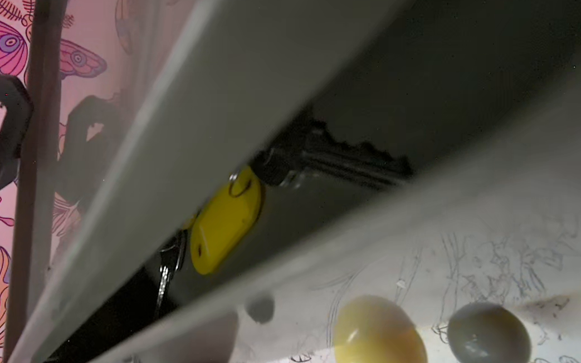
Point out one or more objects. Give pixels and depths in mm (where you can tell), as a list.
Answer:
- yellow knob [379,350]
- yellow oblong tag [225,222]
- dark toothed key [330,159]
- grey knob [488,339]: 177 mm

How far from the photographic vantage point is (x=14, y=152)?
160 millimetres

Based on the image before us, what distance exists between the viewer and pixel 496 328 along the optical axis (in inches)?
6.99

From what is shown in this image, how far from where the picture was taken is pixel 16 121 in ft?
0.488

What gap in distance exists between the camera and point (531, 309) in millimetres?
207

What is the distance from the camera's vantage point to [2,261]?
0.535m

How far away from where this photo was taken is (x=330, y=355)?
28.5 cm
